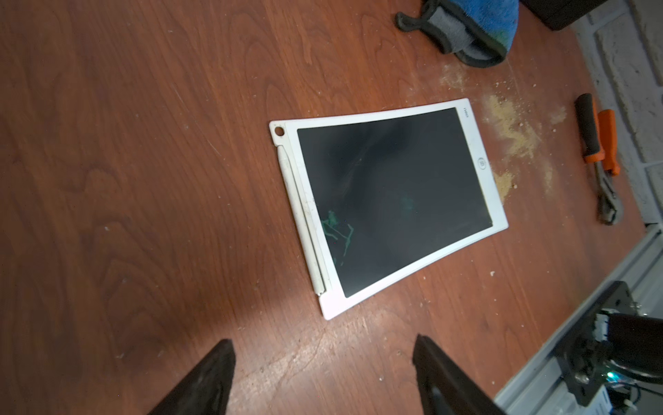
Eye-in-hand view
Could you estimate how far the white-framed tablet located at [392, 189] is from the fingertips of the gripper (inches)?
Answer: 6.5 inches
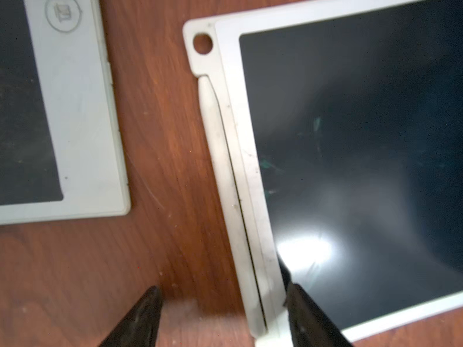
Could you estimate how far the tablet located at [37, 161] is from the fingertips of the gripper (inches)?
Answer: 4.0 inches
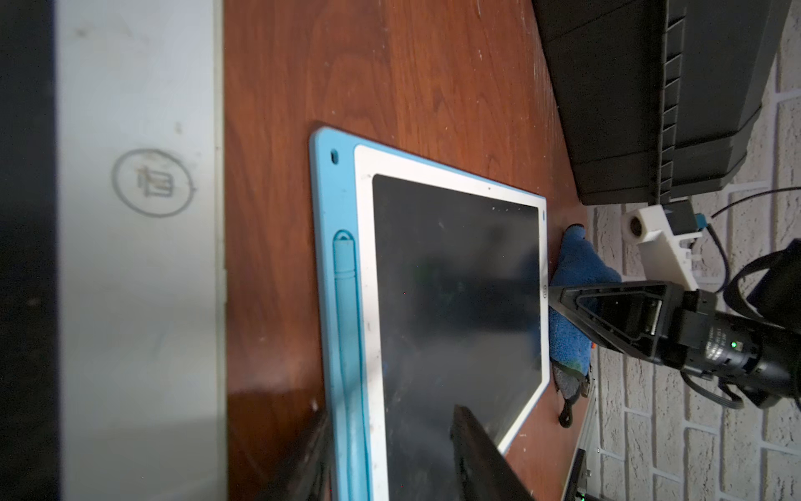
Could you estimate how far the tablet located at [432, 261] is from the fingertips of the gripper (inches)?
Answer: 2.6 inches
